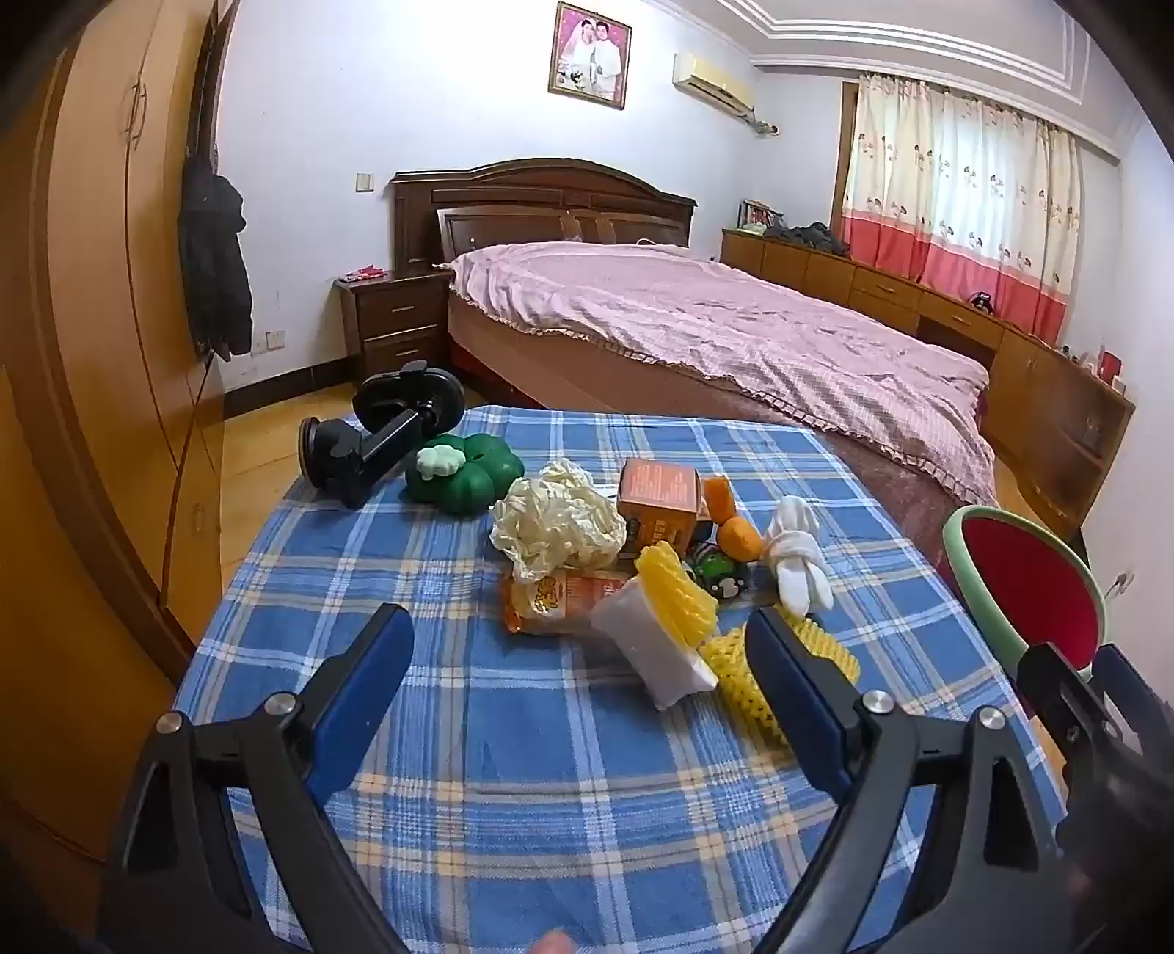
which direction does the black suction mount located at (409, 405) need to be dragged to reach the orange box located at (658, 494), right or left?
right

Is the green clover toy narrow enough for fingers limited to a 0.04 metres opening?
No.

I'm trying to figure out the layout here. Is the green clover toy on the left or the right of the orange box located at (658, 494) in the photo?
left

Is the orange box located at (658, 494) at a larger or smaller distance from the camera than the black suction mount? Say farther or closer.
closer

